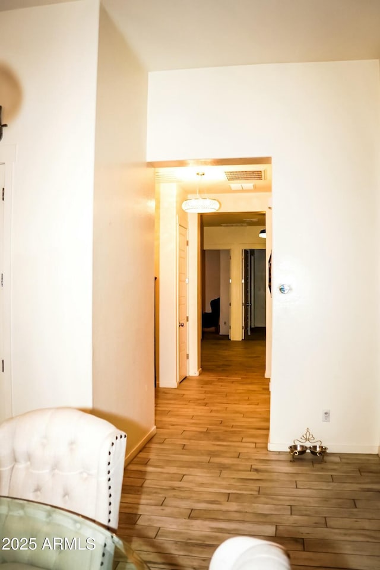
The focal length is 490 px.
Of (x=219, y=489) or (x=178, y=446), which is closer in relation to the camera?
(x=219, y=489)

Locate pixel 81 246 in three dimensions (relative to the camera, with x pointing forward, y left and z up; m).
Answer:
(3.17, 0.71, 0.25)

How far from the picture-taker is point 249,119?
4184 mm

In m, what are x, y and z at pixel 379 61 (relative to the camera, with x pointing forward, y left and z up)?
(4.05, -1.57, 1.85)

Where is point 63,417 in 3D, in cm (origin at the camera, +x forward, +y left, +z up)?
(179, 46, -48)

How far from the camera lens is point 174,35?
3619 millimetres

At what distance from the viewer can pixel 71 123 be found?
10.6 ft

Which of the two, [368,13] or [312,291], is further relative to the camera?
[312,291]

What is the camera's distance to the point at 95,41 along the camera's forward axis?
3230 mm

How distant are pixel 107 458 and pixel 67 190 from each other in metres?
2.05

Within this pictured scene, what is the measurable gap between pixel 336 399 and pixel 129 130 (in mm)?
2762

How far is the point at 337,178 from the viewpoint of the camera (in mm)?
4086

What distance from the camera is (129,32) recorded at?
3.59 metres

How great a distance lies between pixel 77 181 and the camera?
10.5 feet

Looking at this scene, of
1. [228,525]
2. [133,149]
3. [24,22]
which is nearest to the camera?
[228,525]

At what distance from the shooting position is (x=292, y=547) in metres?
2.57

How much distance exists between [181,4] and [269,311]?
4817mm

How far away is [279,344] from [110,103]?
232 cm

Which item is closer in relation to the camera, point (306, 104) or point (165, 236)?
point (306, 104)

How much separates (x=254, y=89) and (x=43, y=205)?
2.13 meters

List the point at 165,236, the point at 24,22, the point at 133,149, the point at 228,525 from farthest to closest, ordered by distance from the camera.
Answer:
the point at 165,236
the point at 133,149
the point at 24,22
the point at 228,525

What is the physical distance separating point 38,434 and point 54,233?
1.74 m

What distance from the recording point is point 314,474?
11.9 ft
